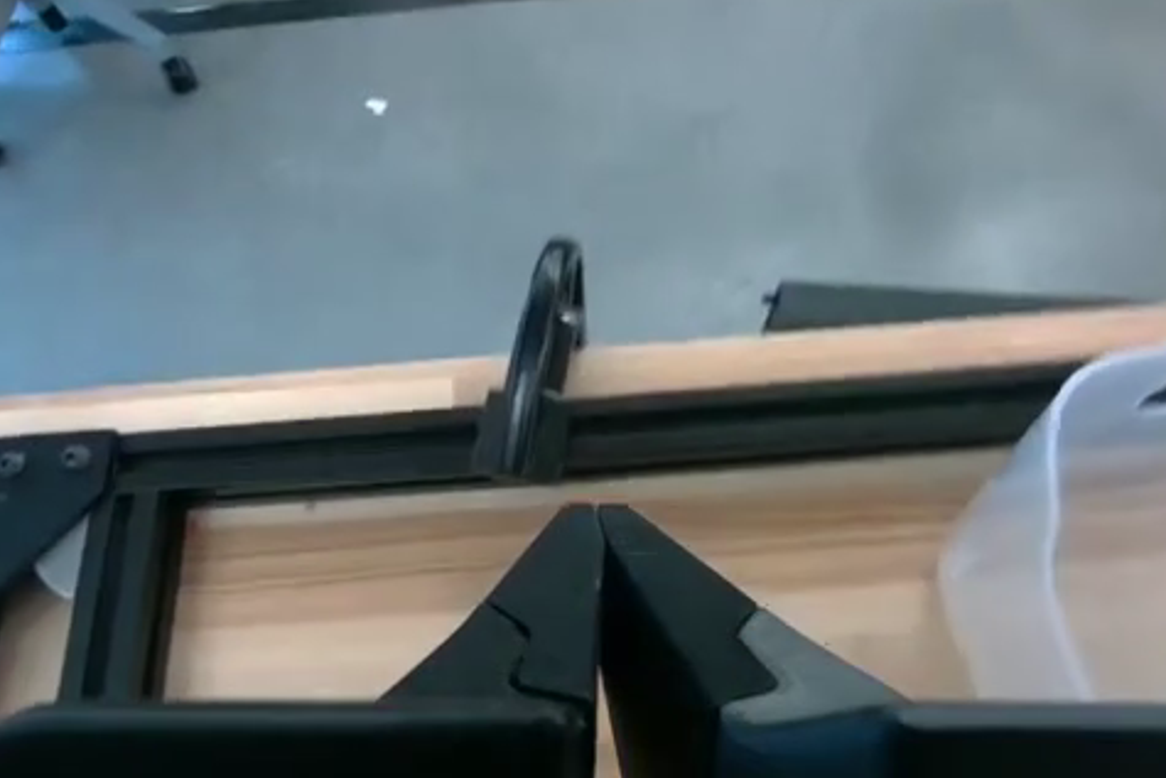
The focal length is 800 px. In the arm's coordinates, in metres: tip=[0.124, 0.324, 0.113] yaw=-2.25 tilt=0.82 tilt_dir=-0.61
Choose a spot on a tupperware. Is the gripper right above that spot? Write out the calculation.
Tupperware: pixel (1145, 536)
Going straight down, the gripper lands at: (606, 678)
Error right in the image ≈ 0.154 m
Error up in the image ≈ 0.036 m
Image right, in the arm's axes = (cos(yaw), sin(yaw)) = (cos(-2.25), sin(-2.25)) = (-0.628, -0.778)
Image up, in the arm's axes = (-sin(yaw), cos(yaw)) = (0.778, -0.628)
Move = error right × image right + error up × image up = 0.154 × (-0.628, -0.778) + 0.036 × (0.778, -0.628) = (-0.069, -0.142) m
Goal = tip + move = (0.124, 0.324) + (-0.069, -0.142) = (0.055, 0.182) m
Distance to move = √((-0.069)² + (-0.142)²) = 0.158 m
Lined up (within 0.02 m)? 0.158 ≥ 0.02, so no
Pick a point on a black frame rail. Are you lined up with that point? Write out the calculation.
Black frame rail: pixel (727, 425)
Going straight down, the gripper lands at: (606, 678)
Error right in the image ≈ 0.039 m
Error up in the image ≈ 0.070 m
Image right, in the arm's axes = (cos(yaw), sin(yaw)) = (cos(-2.25), sin(-2.25)) = (-0.628, -0.778)
Image up, in the arm's axes = (-sin(yaw), cos(yaw)) = (0.778, -0.628)
Move = error right × image right + error up × image up = 0.039 × (-0.628, -0.778) + 0.070 × (0.778, -0.628) = (0.030, -0.074) m
Goal = tip + move = (0.124, 0.324) + (0.030, -0.074) = (0.154, 0.250) m
Distance to move = √(0.030² + (-0.074)²) = 0.080 m
Lined up (within 0.02 m)? 0.080 ≥ 0.02, so no
